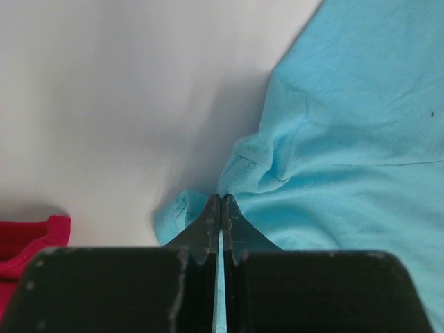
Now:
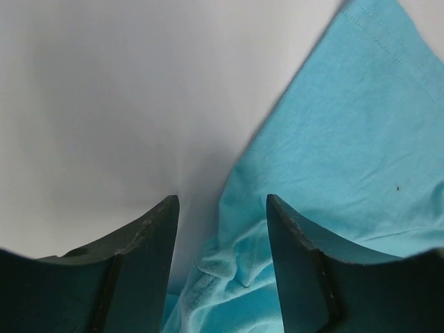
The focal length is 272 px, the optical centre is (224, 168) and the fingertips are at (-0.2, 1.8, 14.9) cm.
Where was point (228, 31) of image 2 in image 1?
out of view
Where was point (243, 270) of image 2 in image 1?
[279, 164]
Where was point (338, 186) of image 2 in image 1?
[372, 102]
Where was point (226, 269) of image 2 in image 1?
[263, 156]
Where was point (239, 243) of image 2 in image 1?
[278, 139]
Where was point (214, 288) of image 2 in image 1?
[250, 172]
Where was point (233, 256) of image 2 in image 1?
[271, 146]
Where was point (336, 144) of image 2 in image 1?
[374, 56]
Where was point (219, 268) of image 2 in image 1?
[257, 153]
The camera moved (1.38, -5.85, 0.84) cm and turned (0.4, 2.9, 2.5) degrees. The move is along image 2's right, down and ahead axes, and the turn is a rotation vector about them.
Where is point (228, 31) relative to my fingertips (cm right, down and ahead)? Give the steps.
Match in image 1: out of view, so can't triangulate
Depth by eye ≈ 13.0 cm
Right of the camera = (x − centre x) × depth ÷ focal length = (228 − 224) × 13.0 ÷ 272 = 0.2 cm
Down from the camera = (y − centre y) × depth ÷ focal length = (31 − 168) × 13.0 ÷ 272 = -6.5 cm
Offset = (right, down, depth) − fingertips = (0.2, -6.5, 13.0) − (-0.2, 1.8, 14.9) = (0.4, -8.3, -1.9) cm
If I closed now, would that point be between the fingertips? no
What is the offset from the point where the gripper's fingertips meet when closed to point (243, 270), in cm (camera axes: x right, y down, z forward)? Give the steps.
Match in image 1: (279, 164)
Lens distortion: small
With the camera's turn undone = (279, 164) rotated by (-0.4, -2.9, -2.5) degrees = (265, 164)
Shift in y = 164 − 270 = -106 px
Pixels from centre = 164 − 168 = -4 px
Depth = (focal length × move down − pixels from centre × move ahead) ÷ shift = (272 × (-5.85) − (-4) × 0.84) ÷ (-106) = (-1591.2 − (-3.36)) ÷ (-106) = -1587.84 ÷ (-106) = 15.0 cm
Right of the camera = (x − centre x) × depth ÷ focal length = (243 − 224) × 15.0 ÷ 272 = 1.0 cm
Down from the camera = (y − centre y) × depth ÷ focal length = (270 − 168) × 15.0 ÷ 272 = 5.6 cm
Offset = (right, down, depth) − fingertips = (1.0, 5.6, 15.0) − (-0.2, 1.8, 14.9) = (1.2, 3.8, 0.1) cm
If I closed now, would that point be between the fingertips? no
